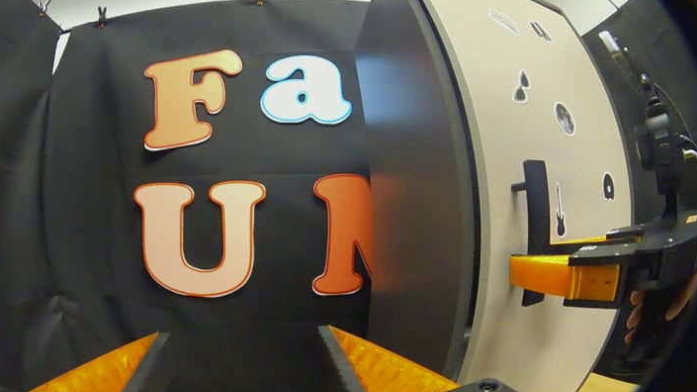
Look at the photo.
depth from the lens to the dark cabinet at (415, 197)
16.9 in
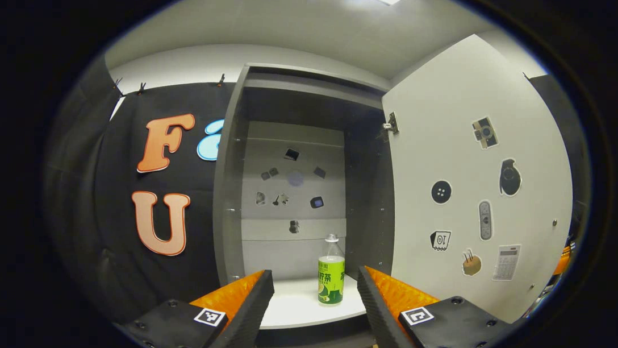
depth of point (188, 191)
23.8 in
